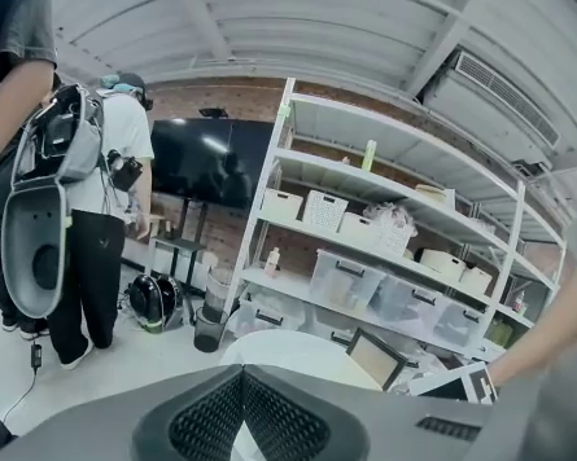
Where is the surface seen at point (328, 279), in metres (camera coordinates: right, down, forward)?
(0.255, 0.294, 1.204)

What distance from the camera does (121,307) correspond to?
1.128 meters

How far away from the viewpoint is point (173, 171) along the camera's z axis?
60.89 inches

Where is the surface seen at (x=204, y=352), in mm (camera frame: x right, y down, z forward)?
(-581, 872, 1123)

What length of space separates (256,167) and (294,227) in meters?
0.570

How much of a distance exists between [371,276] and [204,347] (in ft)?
4.053

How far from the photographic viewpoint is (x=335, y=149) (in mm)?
1900

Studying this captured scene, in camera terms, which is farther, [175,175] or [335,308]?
[175,175]

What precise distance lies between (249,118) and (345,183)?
4.084 ft

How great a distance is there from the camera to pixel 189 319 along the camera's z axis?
138.9 centimetres

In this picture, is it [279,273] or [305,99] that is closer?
[305,99]

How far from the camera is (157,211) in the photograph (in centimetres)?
197.5

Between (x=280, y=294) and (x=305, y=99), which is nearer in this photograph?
(x=305, y=99)

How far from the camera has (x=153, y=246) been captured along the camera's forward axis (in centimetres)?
189.6

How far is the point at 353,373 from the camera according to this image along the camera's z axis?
1.081 feet

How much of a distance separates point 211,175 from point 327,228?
3.235 feet

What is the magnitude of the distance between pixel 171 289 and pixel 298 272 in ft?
3.864

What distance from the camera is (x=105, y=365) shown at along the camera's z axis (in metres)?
0.616

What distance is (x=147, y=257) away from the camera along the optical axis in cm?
195.7

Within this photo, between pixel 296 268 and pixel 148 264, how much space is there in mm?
1701

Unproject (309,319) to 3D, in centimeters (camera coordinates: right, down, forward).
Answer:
(15.4, 57.6, 121.4)

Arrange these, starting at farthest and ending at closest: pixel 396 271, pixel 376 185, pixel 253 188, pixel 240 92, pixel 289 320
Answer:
pixel 240 92 > pixel 396 271 > pixel 253 188 > pixel 376 185 > pixel 289 320

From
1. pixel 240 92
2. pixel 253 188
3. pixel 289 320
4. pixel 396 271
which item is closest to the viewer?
pixel 289 320
